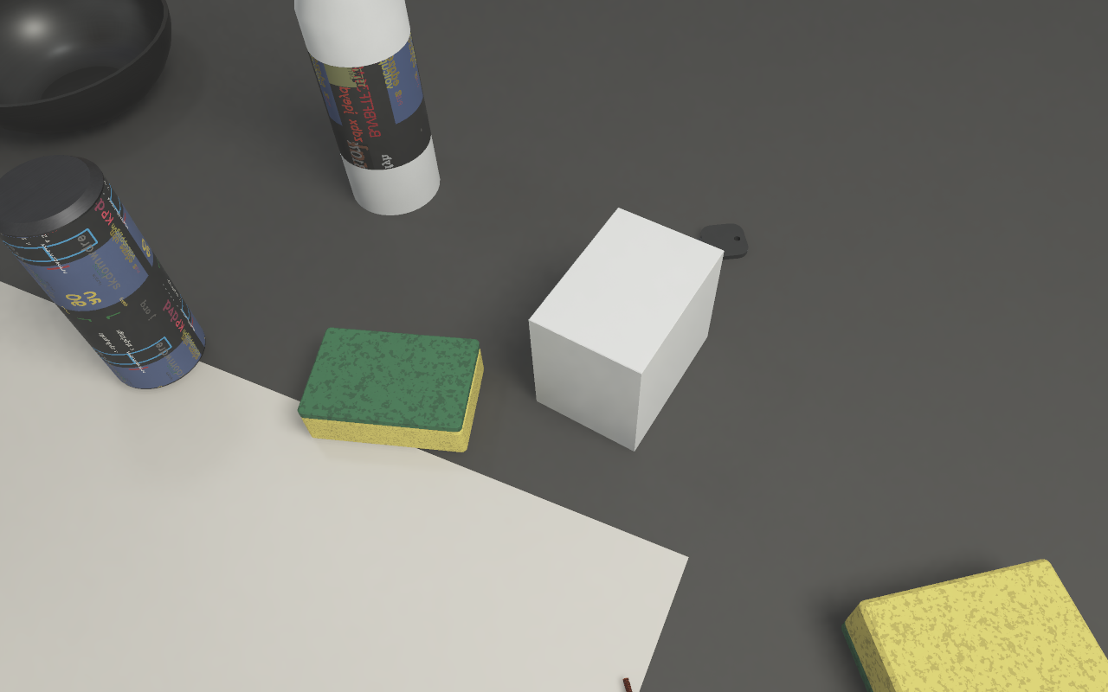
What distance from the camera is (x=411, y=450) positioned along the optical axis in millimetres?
442

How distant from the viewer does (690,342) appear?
44.4 centimetres

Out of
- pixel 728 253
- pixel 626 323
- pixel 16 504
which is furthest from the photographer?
pixel 728 253

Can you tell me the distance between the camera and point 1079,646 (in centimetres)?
33.9

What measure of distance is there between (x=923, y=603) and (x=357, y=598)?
0.257 meters

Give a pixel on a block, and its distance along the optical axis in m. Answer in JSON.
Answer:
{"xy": [624, 326], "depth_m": 0.393}

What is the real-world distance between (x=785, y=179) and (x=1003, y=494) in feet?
0.800

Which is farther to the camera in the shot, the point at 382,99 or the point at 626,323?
the point at 382,99

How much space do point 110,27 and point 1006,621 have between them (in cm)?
72.8

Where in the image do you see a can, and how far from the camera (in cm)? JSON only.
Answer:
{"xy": [99, 269], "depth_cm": 39.3}

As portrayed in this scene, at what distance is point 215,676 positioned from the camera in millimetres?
377

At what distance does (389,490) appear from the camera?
1.408 ft

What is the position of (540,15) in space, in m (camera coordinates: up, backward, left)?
(0.273, -0.677, 0.011)

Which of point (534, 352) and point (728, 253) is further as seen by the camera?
point (728, 253)

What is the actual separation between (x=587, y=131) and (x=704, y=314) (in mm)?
208

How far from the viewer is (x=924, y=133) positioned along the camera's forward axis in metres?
0.576

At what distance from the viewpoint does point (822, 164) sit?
561mm

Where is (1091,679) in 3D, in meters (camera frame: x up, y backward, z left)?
(-0.135, -0.332, -0.217)

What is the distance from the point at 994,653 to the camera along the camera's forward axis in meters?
0.339
